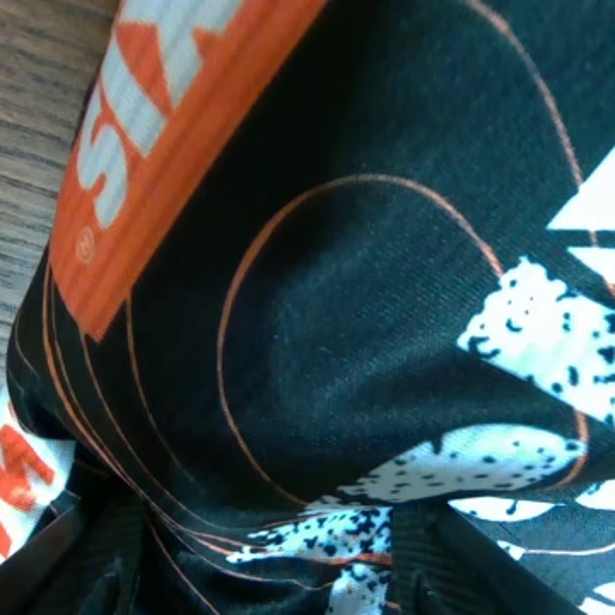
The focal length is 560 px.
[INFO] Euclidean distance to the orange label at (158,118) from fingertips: 0.07 m
